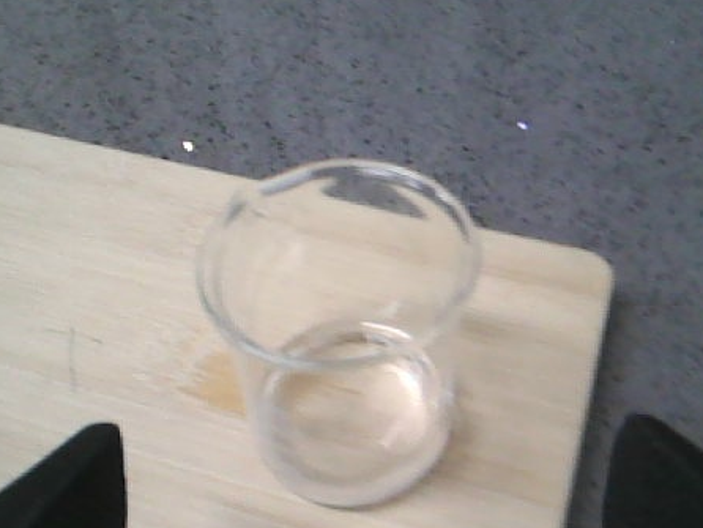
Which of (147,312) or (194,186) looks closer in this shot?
(147,312)

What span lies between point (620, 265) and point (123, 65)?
203 millimetres

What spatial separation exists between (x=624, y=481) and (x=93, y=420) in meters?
0.128

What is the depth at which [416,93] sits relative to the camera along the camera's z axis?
0.289 metres

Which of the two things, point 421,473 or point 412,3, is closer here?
point 421,473

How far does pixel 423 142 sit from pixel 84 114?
0.125 m

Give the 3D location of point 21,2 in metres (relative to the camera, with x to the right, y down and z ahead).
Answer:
(-0.143, -0.113, 0.343)

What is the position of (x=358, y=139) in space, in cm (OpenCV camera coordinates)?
(0.3, -4.4, 27.2)

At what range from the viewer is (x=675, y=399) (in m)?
0.197

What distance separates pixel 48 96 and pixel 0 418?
0.501ft

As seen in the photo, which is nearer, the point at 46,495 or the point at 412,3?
the point at 46,495

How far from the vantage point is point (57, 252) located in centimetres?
21.7

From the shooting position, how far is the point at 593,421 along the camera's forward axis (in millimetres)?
194

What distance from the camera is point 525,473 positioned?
166 mm

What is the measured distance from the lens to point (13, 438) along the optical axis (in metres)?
0.180

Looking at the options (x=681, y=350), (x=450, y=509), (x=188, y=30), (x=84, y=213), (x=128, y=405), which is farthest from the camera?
(x=188, y=30)

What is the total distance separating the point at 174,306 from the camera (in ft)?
0.665

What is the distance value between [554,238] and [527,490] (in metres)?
0.095

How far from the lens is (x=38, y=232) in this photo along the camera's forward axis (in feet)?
0.733

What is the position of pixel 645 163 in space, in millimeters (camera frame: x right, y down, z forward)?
(99, -34, 257)

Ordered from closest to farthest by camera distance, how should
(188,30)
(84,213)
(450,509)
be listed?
(450,509)
(84,213)
(188,30)

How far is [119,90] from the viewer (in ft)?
0.974

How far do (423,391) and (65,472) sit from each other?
0.084 meters
